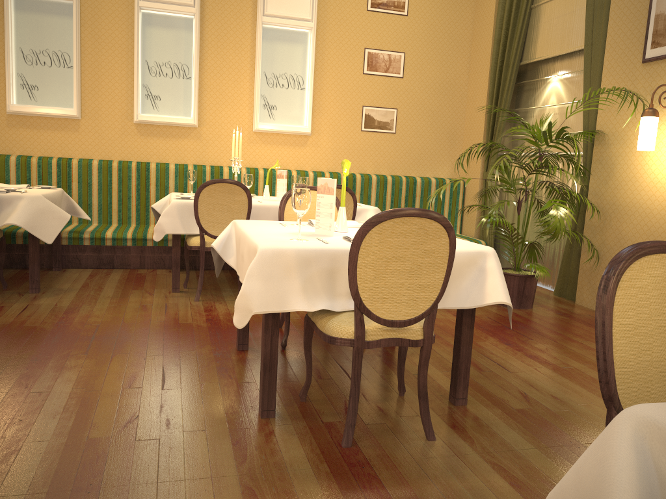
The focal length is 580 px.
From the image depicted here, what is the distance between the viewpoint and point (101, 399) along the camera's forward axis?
2571mm

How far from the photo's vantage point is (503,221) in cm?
456

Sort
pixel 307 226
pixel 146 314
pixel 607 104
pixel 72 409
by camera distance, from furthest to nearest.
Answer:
pixel 607 104 → pixel 146 314 → pixel 307 226 → pixel 72 409

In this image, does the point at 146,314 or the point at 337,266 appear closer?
the point at 337,266

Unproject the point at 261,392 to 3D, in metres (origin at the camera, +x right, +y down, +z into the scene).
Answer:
(-0.31, 0.61, 2.47)

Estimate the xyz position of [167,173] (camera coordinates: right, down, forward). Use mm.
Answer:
(-1758, -805, 6124)

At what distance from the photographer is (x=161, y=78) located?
620 cm

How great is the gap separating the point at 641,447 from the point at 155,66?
625cm

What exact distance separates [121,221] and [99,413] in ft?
13.0

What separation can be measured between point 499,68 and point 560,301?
2752mm

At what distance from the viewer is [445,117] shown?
706cm

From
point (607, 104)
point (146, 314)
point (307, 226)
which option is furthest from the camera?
point (607, 104)

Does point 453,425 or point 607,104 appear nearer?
point 453,425

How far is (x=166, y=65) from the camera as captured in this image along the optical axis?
6.19 meters

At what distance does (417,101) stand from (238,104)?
7.02 feet

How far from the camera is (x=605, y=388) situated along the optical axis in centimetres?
131

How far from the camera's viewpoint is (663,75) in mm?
4269

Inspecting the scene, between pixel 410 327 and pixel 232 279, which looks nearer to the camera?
pixel 410 327

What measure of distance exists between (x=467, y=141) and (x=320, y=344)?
438 cm

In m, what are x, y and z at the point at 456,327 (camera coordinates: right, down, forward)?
(0.58, 0.37, 2.72)

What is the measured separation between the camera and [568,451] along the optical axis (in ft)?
7.64

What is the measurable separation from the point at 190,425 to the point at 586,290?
386cm

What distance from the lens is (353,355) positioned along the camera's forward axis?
2265mm
